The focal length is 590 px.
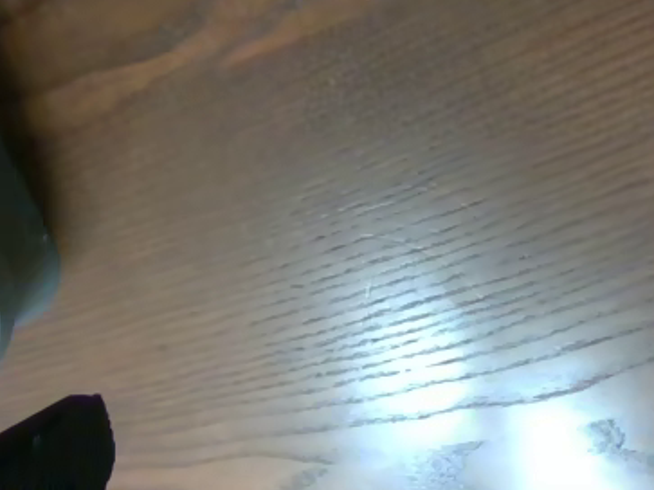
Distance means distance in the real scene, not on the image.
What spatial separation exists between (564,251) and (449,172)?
53 millimetres

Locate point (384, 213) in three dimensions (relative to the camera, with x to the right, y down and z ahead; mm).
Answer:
(23, -12, 228)

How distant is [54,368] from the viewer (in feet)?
1.03

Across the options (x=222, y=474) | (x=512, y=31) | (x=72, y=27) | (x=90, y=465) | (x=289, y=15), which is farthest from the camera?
(x=222, y=474)

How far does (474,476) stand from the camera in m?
0.26

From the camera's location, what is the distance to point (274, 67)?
0.22 meters

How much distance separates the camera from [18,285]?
0.25 m

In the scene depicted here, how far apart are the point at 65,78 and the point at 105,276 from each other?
0.09 meters

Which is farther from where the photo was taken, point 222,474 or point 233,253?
point 222,474

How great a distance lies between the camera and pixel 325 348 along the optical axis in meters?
0.26

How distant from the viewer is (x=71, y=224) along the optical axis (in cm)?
28.0

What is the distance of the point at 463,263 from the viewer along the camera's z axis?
224 mm

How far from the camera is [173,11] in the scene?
0.752 feet

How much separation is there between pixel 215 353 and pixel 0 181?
0.371 ft

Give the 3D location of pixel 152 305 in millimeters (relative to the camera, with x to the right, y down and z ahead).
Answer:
(-77, 27, 280)

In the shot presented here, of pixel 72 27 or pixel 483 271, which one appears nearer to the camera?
pixel 483 271

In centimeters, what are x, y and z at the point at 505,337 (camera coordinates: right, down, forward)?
(7.2, 3.7, 22.8)

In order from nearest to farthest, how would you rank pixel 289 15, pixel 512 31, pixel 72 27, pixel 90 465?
pixel 90 465
pixel 512 31
pixel 289 15
pixel 72 27

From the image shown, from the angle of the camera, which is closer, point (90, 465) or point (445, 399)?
point (90, 465)

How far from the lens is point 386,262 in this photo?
0.769ft

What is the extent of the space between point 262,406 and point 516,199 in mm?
152

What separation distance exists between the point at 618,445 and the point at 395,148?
0.499 ft

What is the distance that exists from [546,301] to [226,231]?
0.13 meters
